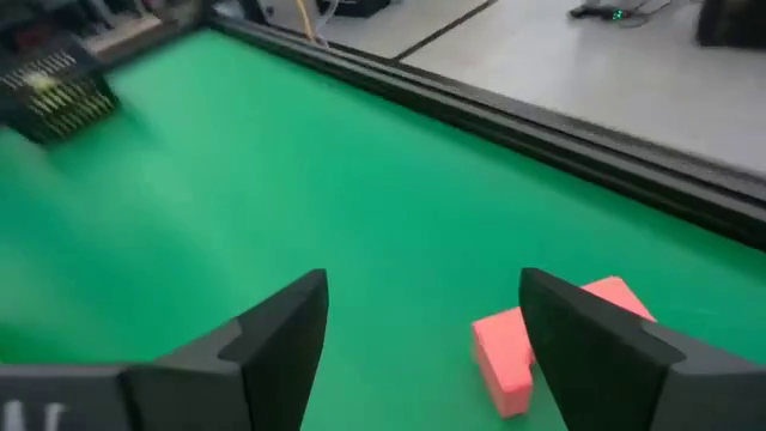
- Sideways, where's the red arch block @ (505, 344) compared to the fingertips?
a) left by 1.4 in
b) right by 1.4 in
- b
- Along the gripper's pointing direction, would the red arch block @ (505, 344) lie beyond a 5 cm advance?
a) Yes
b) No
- b
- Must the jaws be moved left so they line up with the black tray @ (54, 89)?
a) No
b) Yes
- b
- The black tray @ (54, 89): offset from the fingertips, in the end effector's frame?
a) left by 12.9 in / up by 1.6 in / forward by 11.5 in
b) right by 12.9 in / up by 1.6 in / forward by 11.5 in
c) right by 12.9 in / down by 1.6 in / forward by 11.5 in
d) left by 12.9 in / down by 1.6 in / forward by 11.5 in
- a
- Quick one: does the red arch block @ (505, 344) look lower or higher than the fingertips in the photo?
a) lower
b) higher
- a
